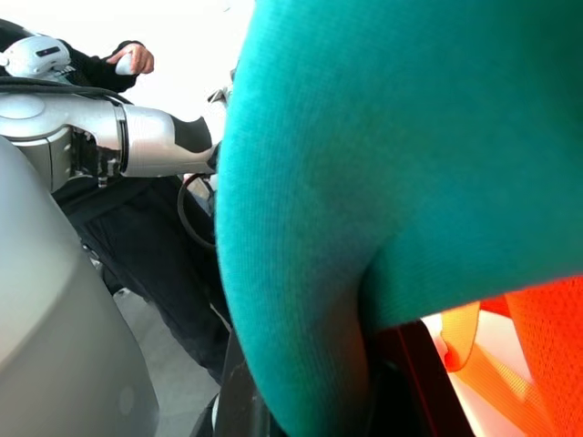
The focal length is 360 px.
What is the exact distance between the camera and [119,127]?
0.306 m

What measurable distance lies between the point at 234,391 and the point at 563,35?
2.72 inches

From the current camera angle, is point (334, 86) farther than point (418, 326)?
No

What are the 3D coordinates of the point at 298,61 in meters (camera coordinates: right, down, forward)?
(0.001, -0.019, 0.044)

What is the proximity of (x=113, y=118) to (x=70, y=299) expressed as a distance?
0.163m

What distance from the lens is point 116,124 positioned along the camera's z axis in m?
0.304

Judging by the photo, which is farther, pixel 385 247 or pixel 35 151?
pixel 35 151

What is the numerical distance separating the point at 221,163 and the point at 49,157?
27.5 cm

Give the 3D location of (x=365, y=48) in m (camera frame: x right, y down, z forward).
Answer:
(0.010, -0.021, 0.044)

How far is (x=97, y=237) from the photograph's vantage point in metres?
0.774

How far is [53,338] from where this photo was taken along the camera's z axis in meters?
0.196

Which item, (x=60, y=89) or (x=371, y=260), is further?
(x=60, y=89)

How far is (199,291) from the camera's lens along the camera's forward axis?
91.0cm

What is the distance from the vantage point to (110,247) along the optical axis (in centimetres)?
79.2

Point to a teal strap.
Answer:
[382, 181]

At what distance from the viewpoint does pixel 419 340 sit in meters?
0.066

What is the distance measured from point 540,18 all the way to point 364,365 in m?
0.055

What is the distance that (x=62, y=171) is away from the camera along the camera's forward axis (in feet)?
0.916
